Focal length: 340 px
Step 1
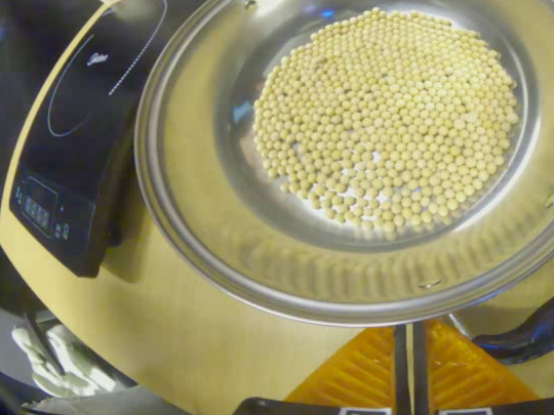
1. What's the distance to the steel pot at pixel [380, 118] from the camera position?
about 19.2 centimetres
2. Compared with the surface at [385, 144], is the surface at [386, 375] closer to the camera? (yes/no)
yes
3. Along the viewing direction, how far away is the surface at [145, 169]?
about 18.5 centimetres
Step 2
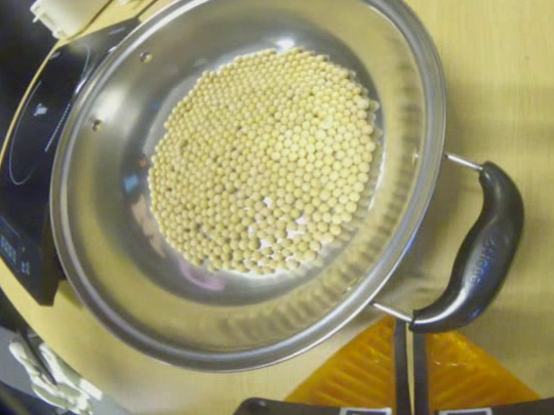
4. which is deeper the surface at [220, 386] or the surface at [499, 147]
the surface at [220, 386]
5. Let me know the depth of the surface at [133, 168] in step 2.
about 28.7 centimetres
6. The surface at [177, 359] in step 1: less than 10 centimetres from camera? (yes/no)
no
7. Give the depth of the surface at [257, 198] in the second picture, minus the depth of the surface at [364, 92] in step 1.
3.4 centimetres
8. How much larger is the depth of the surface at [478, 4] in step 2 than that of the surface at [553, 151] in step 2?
about 4.7 centimetres
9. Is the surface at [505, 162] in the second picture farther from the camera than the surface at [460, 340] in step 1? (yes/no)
yes
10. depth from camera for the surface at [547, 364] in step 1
about 12.9 centimetres
